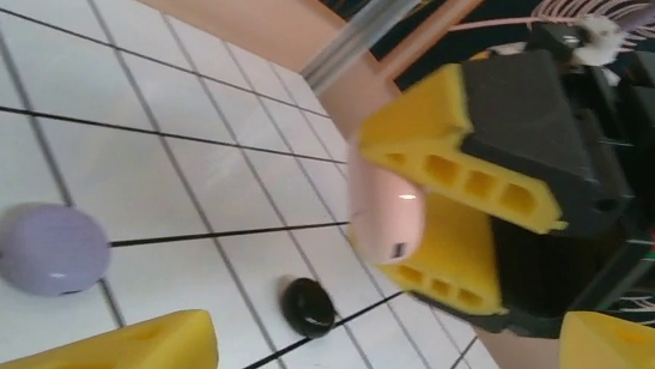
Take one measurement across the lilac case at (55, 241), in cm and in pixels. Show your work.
Actual size ≈ 4.7 cm
Edge pixels: (55, 204), (55, 296)
Size in the image = 296 - 204 = 92 px
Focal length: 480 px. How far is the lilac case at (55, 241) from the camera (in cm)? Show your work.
Distance = focal length × actual size / size in the image = 480 × 4.7 / 92 = 24.5 cm
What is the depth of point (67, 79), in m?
0.342
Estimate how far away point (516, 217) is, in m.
0.139
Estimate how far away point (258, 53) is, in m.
0.747
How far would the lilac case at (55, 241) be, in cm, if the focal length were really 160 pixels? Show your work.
Distance = focal length × actual size / size in the image = 160 × 4.7 / 92 = 8.2 cm
